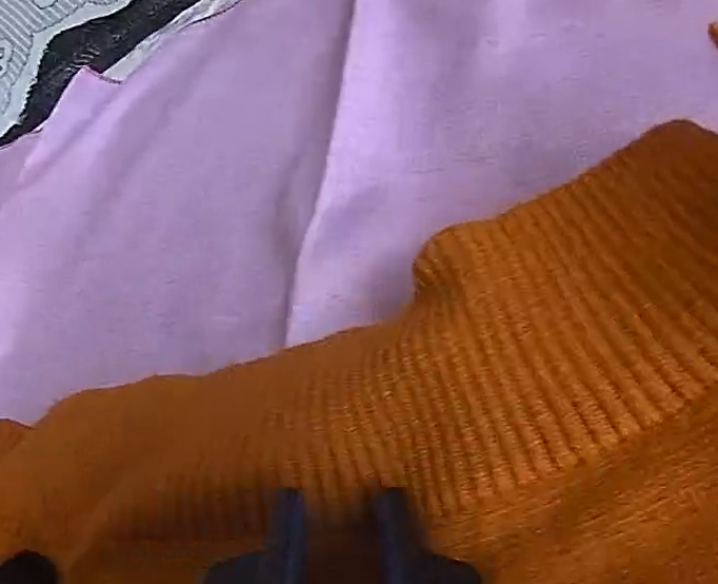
Pixel (685,50) sits 141 millimeters from the camera.
The camera's distance to pixel (691,570) comes out to 76 millimeters.
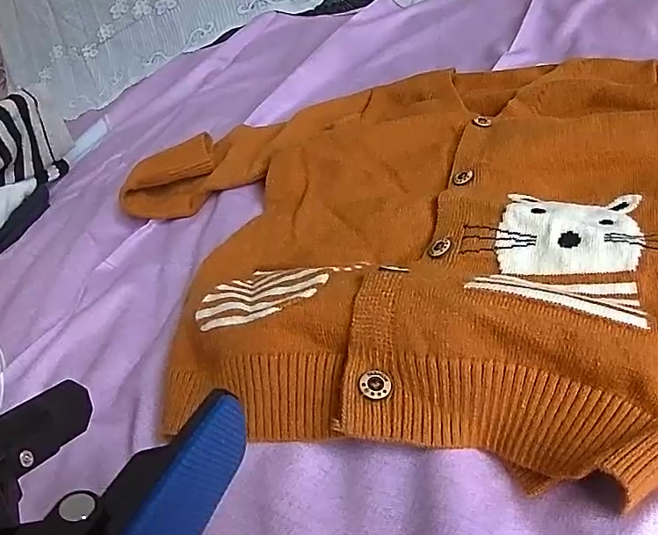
Pixel (214,133) sits 576 millimeters from the camera.
The camera's distance to pixel (107,514) comes out to 77 millimeters.
